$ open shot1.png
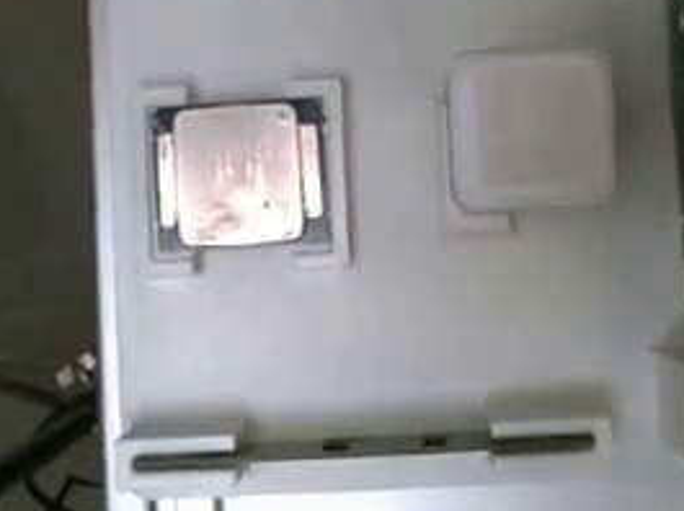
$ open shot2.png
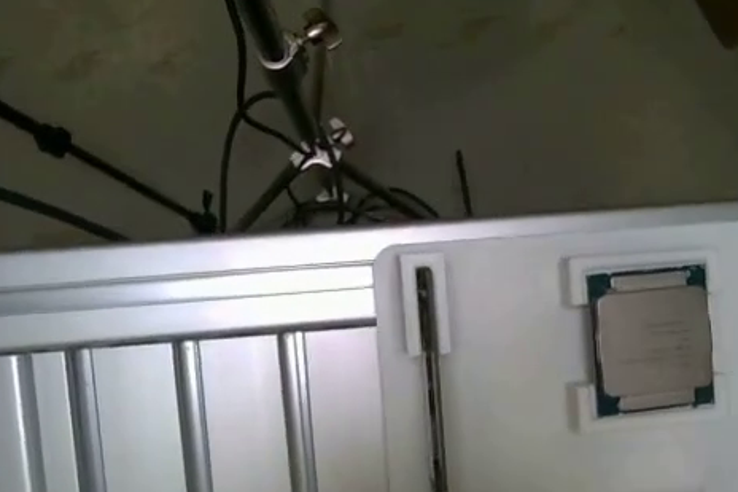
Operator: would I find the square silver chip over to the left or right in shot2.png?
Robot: right
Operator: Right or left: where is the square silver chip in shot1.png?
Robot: left
